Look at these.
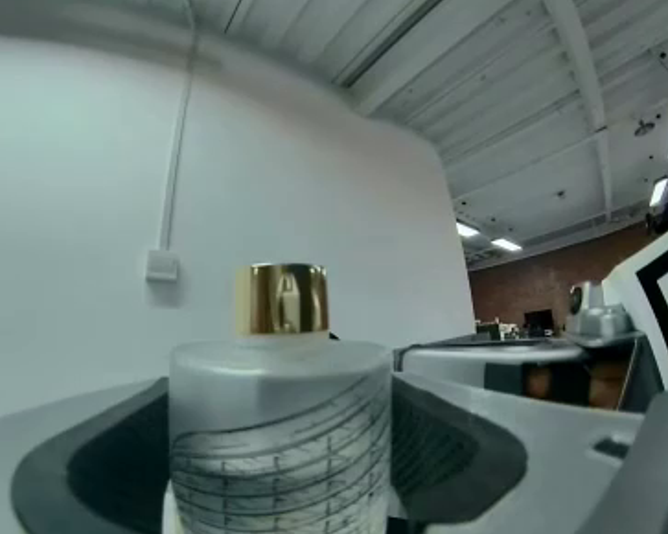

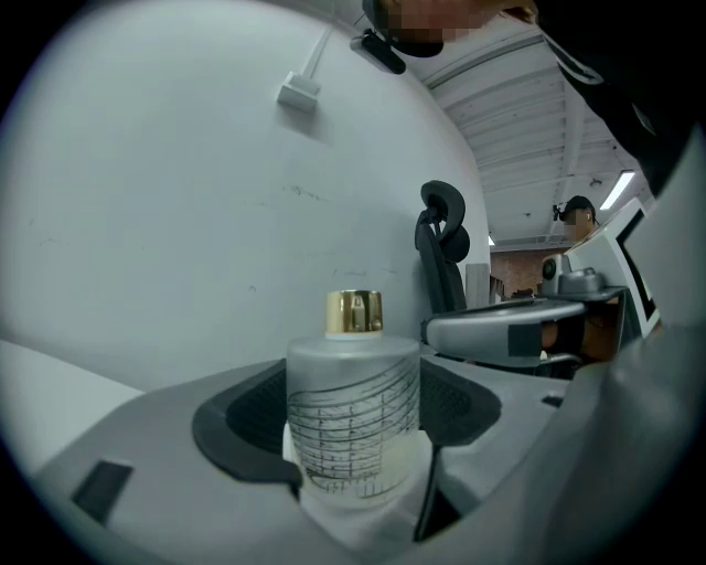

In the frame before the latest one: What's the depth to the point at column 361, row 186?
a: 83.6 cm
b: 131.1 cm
b
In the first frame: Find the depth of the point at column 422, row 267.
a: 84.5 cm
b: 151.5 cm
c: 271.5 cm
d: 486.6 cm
b
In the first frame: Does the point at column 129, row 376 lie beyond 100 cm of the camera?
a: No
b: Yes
a
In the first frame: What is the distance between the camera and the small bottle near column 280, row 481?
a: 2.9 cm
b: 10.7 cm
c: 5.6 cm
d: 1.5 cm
c
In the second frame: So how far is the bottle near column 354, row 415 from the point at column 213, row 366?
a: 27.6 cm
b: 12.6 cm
a
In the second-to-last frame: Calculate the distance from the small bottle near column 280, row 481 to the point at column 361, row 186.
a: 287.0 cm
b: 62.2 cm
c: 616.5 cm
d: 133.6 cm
d
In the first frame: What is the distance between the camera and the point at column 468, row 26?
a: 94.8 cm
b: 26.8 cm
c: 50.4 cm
a
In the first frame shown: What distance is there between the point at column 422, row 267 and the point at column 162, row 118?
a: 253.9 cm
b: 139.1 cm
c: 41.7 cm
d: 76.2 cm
b
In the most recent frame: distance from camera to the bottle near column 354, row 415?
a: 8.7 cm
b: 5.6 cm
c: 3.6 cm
b
